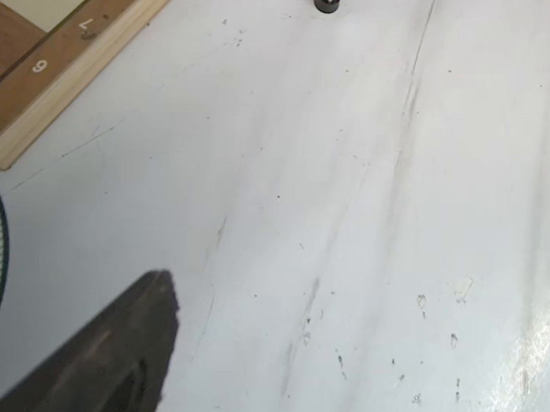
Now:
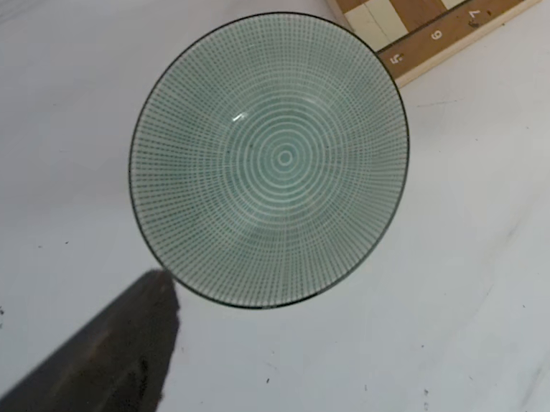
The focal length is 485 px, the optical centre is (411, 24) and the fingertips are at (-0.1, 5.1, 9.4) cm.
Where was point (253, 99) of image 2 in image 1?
out of view
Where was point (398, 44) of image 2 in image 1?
out of view
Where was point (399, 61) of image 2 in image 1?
out of view
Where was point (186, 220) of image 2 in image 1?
out of view
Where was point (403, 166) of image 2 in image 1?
[3, 251]
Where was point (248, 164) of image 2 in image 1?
out of view
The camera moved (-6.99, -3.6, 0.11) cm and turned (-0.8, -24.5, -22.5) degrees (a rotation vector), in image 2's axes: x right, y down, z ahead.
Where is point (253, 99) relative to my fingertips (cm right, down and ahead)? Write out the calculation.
Match in image 1: out of view, so can't triangulate
Estimated depth ≈ 24.6 cm
Right of the camera ≈ -8.0 cm
Down from the camera ≈ 3.6 cm
Offset = (right, down, depth) - fingertips = (-8.0, 3.6, 24.6) - (-0.1, 5.1, 9.4) = (-7.9, -1.5, 15.2) cm
Would the fingertips close on that exact spot? no
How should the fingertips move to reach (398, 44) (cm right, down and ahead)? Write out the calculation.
Match in image 1: out of view, so can't triangulate
Estimated depth ≈ 25.6 cm
Right of the camera = (x - centre x) * depth / focal length = (398 - 411) * 25.6 / 485 = -0.7 cm
Down from the camera = (y - centre y) * depth / focal length = (44 - 24) * 25.6 / 485 = 1.1 cm
Offset = (right, down, depth) - fingertips = (-0.7, 1.1, 25.6) - (-0.1, 5.1, 9.4) = (-0.6, -4.0, 16.2) cm
Would the fingertips close on that exact spot? no
